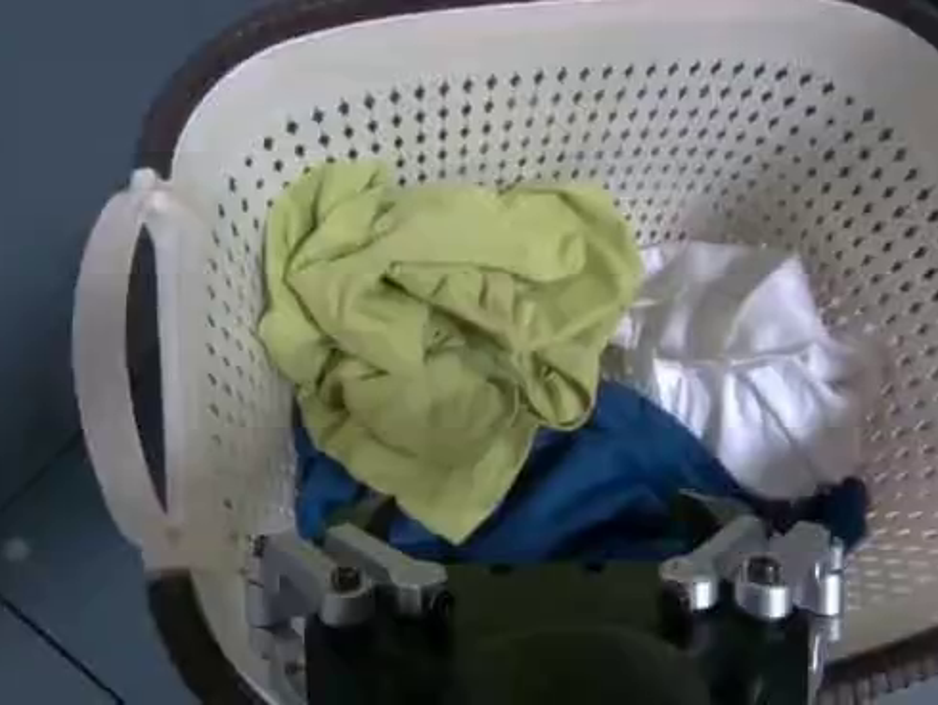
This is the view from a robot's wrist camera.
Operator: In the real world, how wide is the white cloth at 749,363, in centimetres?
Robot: 9.8 centimetres
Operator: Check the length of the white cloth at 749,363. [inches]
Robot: Around 6.2 inches, longest side.
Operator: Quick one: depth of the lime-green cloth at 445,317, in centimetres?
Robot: It's 32.2 centimetres away.
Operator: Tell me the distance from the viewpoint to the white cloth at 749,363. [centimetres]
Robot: Roughly 34.1 centimetres.
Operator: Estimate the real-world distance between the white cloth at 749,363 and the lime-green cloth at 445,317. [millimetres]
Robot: 165 millimetres or so.
